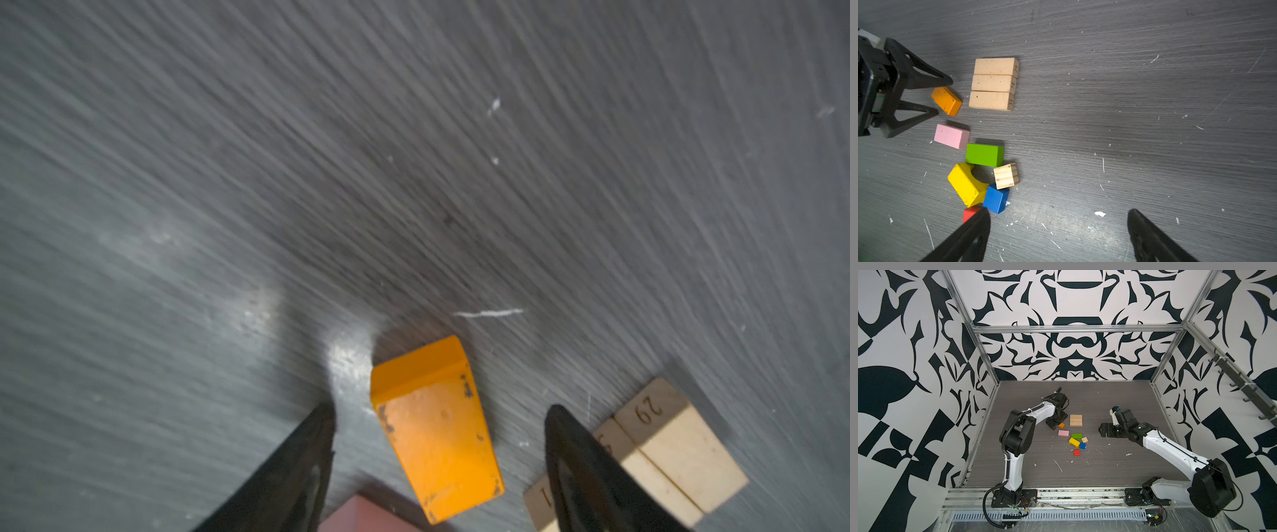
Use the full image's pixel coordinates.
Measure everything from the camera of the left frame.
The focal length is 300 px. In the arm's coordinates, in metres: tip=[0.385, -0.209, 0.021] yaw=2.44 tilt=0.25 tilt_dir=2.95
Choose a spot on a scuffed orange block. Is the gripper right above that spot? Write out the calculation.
Scuffed orange block: pixel (436, 442)
Spot straight below the gripper: (433, 426)
Offset right in the image ≈ 0.001 m
Offset up in the image ≈ -0.001 m
Image right, in the arm's axes = (cos(yaw), sin(yaw)) = (cos(2.44), sin(2.44)) = (-0.764, 0.645)
Image up, in the arm's axes = (-sin(yaw), cos(yaw)) = (-0.645, -0.764)
Move = offset right · image right + offset up · image up = 0.001 · (-0.764, 0.645) + (-0.001) · (-0.645, -0.764) = (0.000, 0.001) m
New position = tip + move = (0.385, -0.209) + (0.000, 0.001) = (0.385, -0.208) m
Distance to move = √(0.000² + 0.001²) = 0.001 m
Lined up (within 0.02 m)? 0.001 < 0.02, so yes
